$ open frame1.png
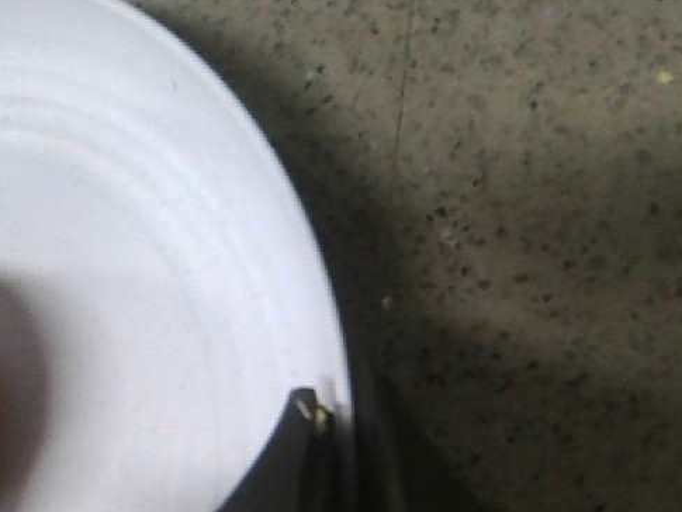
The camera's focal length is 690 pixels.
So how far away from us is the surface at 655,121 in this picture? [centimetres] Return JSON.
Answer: {"result_cm": 14.9}
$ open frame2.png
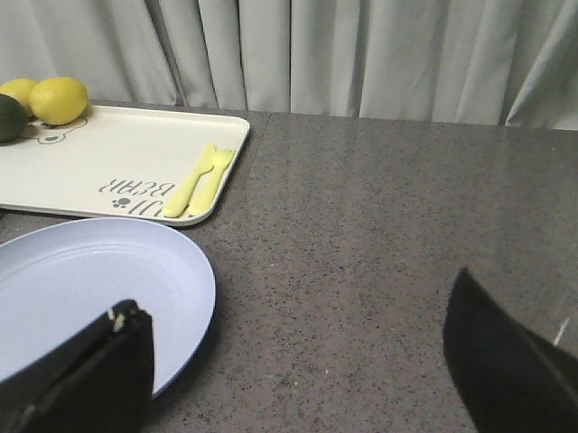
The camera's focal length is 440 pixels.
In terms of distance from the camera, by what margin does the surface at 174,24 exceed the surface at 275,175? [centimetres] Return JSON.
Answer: {"result_cm": 9.2}
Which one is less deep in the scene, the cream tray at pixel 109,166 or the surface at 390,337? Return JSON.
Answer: {"result": "surface at 390,337"}
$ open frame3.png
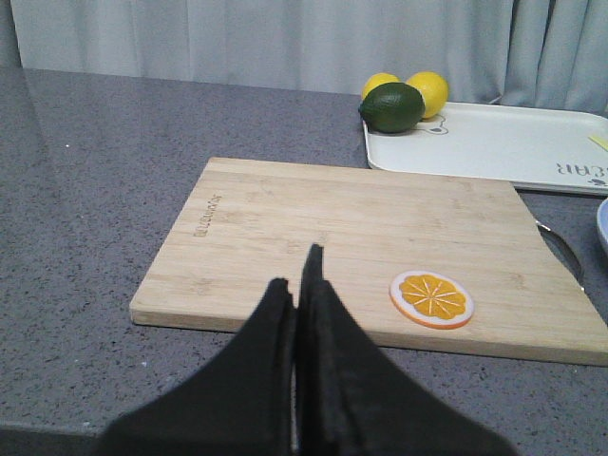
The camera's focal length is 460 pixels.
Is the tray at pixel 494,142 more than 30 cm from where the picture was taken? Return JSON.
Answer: {"result": true}
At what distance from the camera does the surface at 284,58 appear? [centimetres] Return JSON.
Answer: {"result_cm": 77.9}
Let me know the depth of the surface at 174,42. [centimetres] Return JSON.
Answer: {"result_cm": 77.4}
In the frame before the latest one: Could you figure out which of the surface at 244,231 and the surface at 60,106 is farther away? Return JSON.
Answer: {"result": "surface at 60,106"}
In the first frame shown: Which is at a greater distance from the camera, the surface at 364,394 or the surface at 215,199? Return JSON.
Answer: {"result": "surface at 215,199"}
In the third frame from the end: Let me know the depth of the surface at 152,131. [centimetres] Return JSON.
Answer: {"result_cm": 15.6}
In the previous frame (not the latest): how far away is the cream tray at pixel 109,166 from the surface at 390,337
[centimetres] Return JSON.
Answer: {"result_cm": 40.7}
